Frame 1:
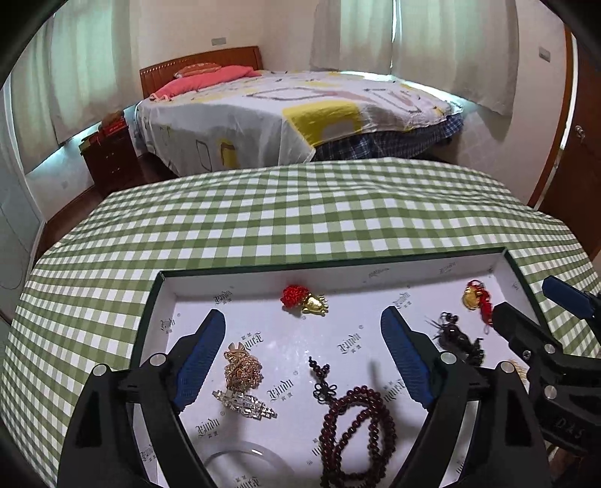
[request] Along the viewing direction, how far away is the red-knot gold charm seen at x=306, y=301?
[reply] Roughly 17.7 centimetres
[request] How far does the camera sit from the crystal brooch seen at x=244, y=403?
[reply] Roughly 12.4 centimetres
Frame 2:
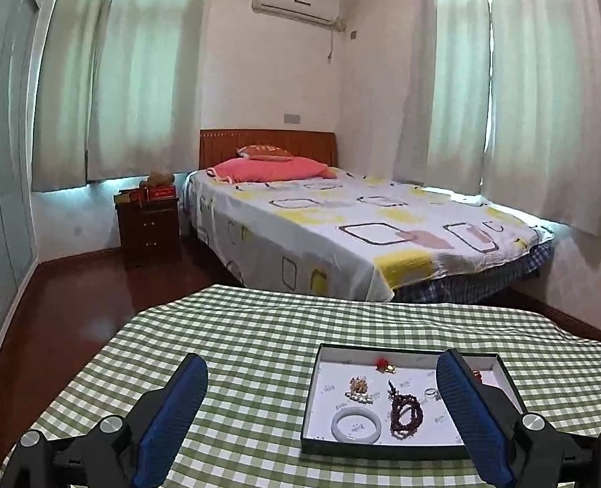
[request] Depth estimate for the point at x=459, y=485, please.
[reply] Roughly 28.2 centimetres
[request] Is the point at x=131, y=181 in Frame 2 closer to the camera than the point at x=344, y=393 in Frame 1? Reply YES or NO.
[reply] NO
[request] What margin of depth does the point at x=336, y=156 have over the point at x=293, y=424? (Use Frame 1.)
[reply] Roughly 37.9 centimetres
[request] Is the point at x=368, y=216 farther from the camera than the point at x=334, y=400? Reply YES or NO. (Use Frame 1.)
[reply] YES
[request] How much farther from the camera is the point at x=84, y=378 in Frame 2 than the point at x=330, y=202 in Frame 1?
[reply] 17.9 centimetres
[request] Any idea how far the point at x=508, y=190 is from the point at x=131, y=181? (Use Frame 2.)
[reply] Roughly 265.1 centimetres
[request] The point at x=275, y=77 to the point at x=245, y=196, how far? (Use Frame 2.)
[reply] Roughly 161.8 centimetres
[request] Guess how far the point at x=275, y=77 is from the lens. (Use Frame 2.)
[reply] Roughly 273.9 centimetres
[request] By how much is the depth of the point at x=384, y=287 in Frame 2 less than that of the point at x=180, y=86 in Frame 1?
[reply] 46.8 centimetres
